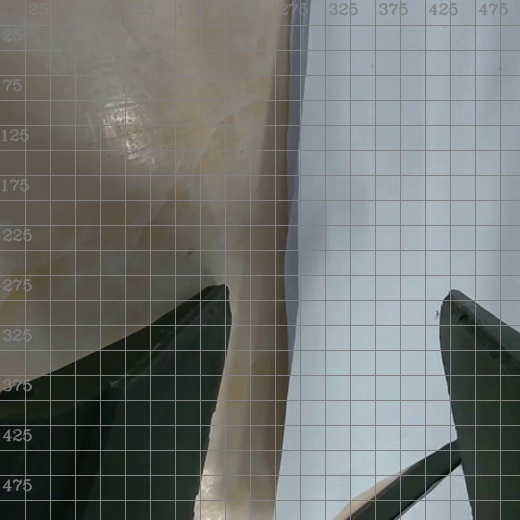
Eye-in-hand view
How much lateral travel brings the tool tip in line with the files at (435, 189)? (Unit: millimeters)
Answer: Right by 42mm.
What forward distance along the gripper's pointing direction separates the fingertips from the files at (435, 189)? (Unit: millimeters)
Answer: 63mm.
